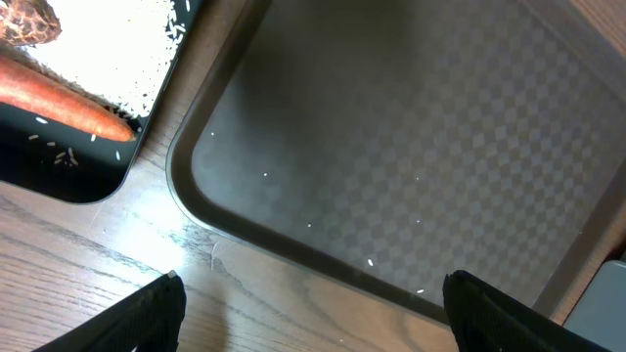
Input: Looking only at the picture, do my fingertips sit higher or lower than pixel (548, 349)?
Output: Higher.
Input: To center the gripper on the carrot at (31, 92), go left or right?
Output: Left.
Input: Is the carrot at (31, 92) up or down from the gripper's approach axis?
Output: Up.
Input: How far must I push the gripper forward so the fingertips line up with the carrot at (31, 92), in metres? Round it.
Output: 0.11m.
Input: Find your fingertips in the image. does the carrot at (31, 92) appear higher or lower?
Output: Higher.
